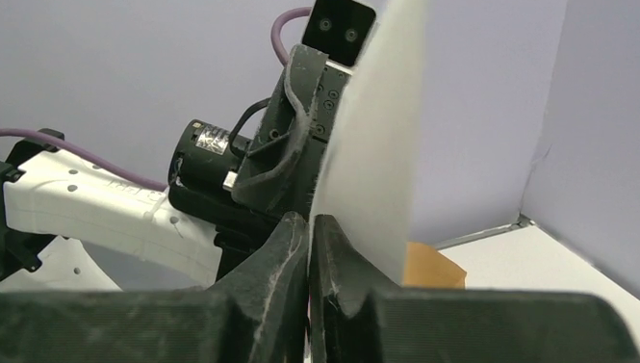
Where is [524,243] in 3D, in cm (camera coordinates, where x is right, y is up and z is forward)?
(43.7, -13.1, 88.7)

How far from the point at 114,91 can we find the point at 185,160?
0.358m

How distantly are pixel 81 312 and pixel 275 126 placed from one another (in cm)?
19.4

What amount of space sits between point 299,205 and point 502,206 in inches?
34.53

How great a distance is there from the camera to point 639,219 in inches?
28.63

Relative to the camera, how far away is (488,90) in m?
0.805

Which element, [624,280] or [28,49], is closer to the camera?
[28,49]

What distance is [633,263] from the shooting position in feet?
2.466

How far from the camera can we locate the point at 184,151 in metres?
0.295

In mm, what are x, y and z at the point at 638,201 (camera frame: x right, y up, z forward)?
(557, -35, 724)

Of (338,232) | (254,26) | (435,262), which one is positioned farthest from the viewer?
(254,26)

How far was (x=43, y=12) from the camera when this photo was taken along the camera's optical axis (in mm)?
504

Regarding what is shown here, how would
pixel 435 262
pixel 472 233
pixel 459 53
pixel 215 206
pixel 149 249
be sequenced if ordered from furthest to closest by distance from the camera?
pixel 472 233 → pixel 459 53 → pixel 435 262 → pixel 149 249 → pixel 215 206

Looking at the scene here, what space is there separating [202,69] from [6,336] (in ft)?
2.019

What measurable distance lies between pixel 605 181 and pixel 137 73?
2.724 feet

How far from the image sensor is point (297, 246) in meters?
0.112

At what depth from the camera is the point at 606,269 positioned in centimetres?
80.4

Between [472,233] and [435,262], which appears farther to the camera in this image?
[472,233]

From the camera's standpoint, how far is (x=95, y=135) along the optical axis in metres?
0.593

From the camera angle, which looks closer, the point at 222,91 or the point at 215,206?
the point at 215,206

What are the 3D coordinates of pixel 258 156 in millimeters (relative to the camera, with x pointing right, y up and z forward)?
(-32, 13, 217)

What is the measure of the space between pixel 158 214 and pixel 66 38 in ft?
1.170

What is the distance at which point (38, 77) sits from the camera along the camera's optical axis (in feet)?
1.756
